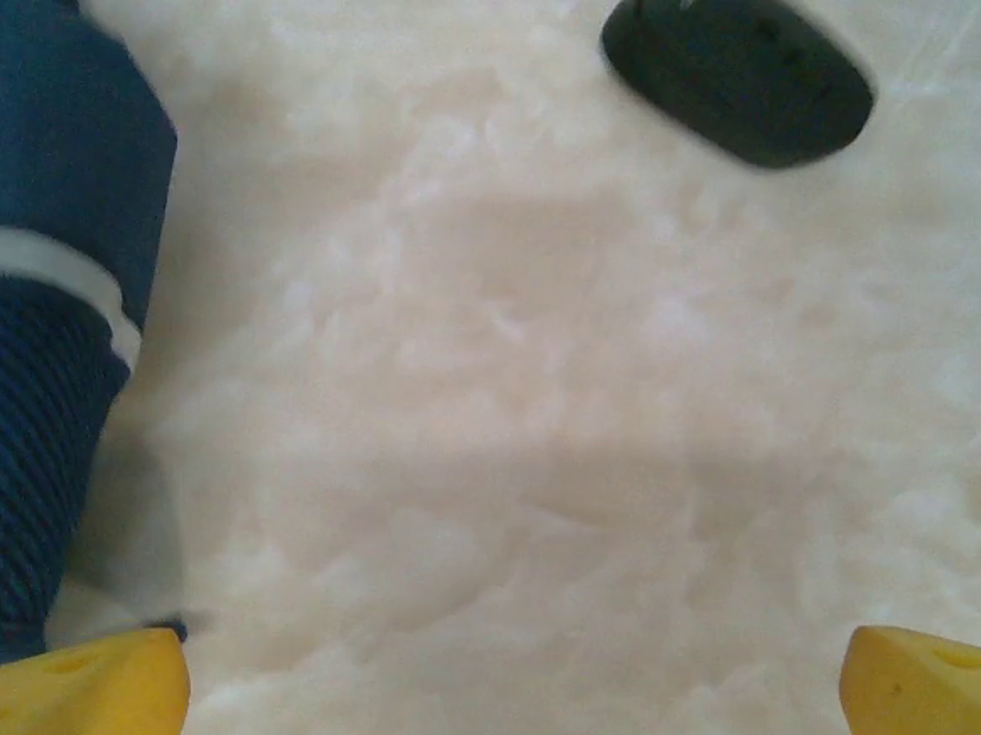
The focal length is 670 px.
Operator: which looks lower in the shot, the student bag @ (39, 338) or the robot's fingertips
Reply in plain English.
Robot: The robot's fingertips are lower in the shot.
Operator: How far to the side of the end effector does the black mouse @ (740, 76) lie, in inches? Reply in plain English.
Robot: The horizontal offset in the image from the tool tip to the black mouse @ (740, 76) is 2.9 in to the right.
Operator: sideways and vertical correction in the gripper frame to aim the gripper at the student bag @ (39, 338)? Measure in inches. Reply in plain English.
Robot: The in-plane displacement from the gripper axis to the student bag @ (39, 338) amounts to 3.9 in to the left and 1.1 in up.
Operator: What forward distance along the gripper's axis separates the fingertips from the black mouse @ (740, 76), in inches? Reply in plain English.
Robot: In the pointing direction, the distance still to close between the jaws and the black mouse @ (740, 76) is 6.8 in.
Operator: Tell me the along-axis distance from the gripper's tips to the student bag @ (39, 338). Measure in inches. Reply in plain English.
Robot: Projected onto the approach axis, the distance from the fingertips to the student bag @ (39, 338) comes to 2.4 in.
